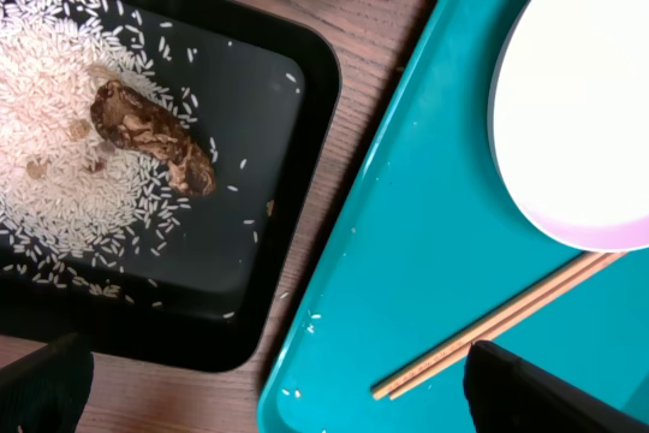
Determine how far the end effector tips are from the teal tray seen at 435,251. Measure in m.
0.187

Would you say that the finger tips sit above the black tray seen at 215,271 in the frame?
no

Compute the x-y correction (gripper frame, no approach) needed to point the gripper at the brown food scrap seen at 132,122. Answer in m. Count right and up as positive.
-0.071, 0.031

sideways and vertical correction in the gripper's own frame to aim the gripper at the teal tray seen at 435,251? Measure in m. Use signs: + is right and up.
0.101, -0.059

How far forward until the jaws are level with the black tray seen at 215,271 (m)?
0.132

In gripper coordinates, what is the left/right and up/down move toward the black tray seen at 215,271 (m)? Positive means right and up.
-0.039, -0.064

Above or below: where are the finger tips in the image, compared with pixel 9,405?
above

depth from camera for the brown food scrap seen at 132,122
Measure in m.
0.188

